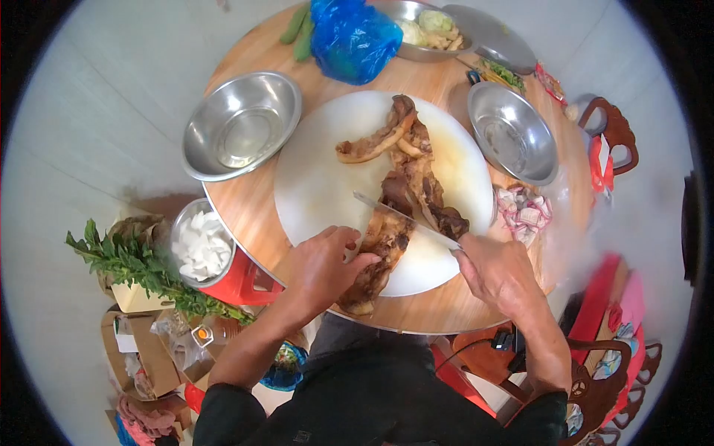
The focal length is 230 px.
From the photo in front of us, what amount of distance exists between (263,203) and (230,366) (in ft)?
0.996

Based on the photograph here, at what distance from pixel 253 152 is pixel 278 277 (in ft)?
0.899

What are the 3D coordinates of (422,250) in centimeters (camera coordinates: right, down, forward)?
(12.5, 3.9, 37.7)

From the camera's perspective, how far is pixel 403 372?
452mm

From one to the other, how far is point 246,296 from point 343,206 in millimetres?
506

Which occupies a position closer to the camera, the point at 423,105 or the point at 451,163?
the point at 451,163

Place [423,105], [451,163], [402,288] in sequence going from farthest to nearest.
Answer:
1. [423,105]
2. [451,163]
3. [402,288]

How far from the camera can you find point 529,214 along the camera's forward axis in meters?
0.375

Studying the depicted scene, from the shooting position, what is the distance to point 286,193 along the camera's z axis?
0.404 meters

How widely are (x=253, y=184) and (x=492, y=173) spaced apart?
519 mm

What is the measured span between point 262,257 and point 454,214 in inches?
13.69

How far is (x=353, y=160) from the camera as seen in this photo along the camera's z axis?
38.6 cm

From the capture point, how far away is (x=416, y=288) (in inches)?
14.19

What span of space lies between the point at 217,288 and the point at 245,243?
344 millimetres

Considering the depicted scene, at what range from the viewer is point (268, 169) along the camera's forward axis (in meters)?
0.437

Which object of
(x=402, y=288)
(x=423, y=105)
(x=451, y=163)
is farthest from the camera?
(x=423, y=105)

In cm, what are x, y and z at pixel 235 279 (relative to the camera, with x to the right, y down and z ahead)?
(-35.1, 16.0, 63.3)

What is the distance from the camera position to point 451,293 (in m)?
0.390

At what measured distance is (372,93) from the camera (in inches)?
17.88

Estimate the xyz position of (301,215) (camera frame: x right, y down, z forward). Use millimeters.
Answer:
(-83, -21, 392)

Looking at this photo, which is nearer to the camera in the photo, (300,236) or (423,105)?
(300,236)

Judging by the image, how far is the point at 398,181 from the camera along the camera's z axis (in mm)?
354
